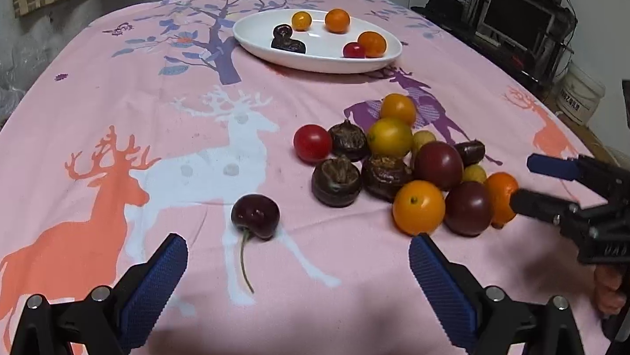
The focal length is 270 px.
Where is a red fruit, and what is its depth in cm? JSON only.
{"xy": [312, 140], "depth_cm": 20.8}
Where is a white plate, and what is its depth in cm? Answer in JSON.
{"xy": [252, 30], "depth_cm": 39.8}
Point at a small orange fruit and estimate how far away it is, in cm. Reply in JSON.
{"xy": [420, 206], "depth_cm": 15.7}
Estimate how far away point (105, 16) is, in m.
0.498
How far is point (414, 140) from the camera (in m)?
0.230
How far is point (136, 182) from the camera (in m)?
0.185
